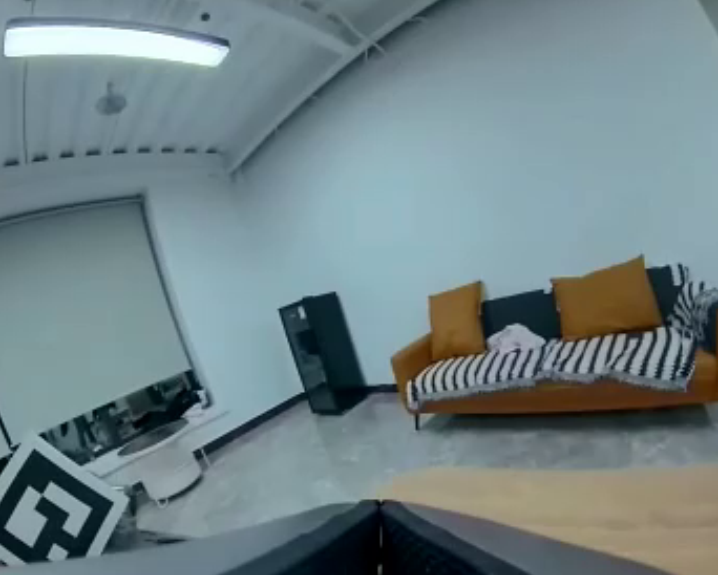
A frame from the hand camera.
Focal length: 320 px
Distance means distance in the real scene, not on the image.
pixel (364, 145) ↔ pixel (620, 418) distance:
7.9 ft
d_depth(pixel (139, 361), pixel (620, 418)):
4.4 ft
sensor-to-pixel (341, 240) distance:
8.8 ft
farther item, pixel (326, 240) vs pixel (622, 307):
Pixel (326, 240)
